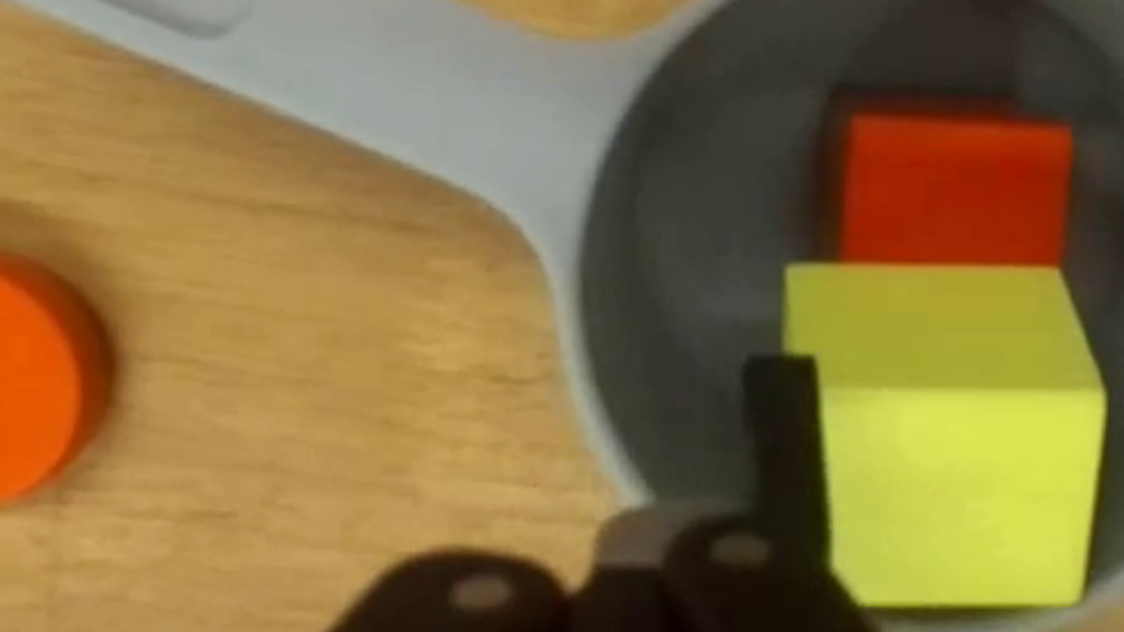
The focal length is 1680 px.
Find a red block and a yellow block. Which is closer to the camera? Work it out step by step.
Red block: at (953, 191), depth: about 20.8 cm
Yellow block: at (964, 493), depth: about 18.7 cm
Comparison: 18.7 < 20.8
Closer to the camera: yellow block
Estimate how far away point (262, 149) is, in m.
0.24
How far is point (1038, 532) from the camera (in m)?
0.19
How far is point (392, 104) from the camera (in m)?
0.18
